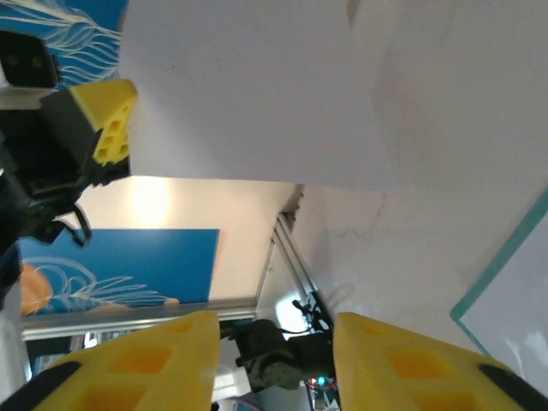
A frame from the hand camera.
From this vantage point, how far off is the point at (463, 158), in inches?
Close to 12.1 in.
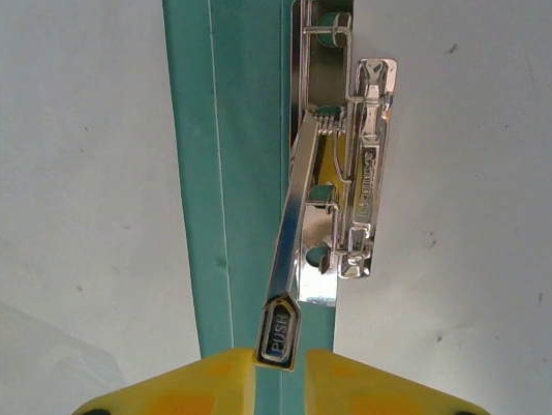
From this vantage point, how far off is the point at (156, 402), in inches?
Close to 2.6 in.
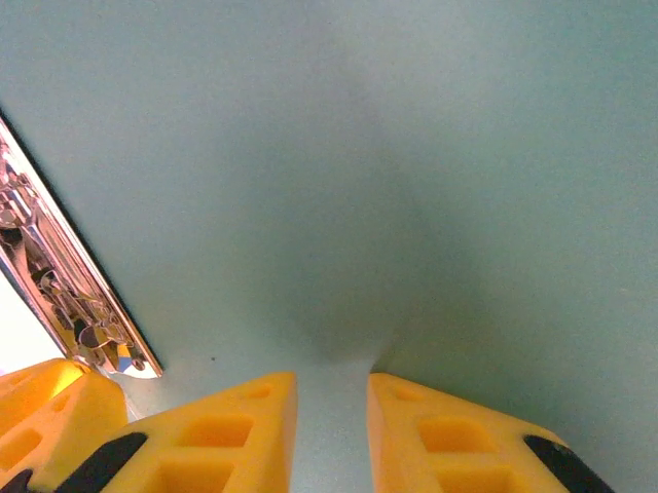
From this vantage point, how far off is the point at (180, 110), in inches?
Close to 3.0 in.
